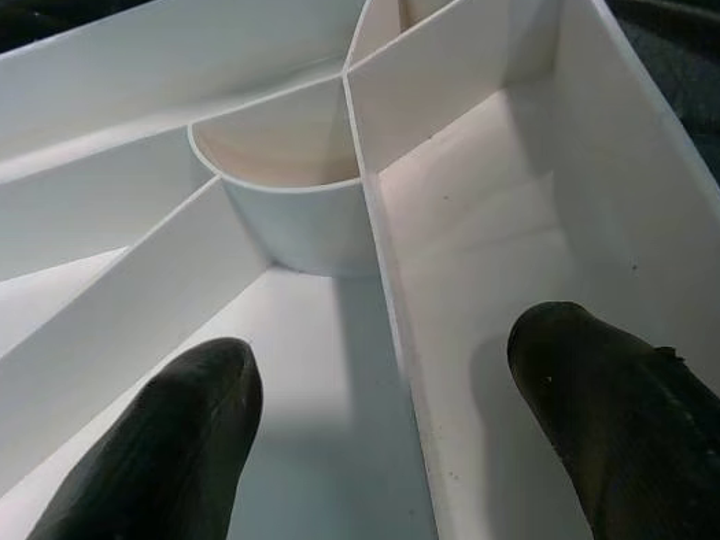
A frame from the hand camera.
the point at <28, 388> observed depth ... 15.1 centimeters
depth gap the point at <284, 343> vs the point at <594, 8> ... 3.3 centimeters
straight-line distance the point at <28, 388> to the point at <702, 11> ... 20.6 centimeters
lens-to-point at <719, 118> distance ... 12.8 centimeters
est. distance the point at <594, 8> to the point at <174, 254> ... 12.5 centimeters
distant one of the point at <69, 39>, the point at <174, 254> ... the point at <69, 39>
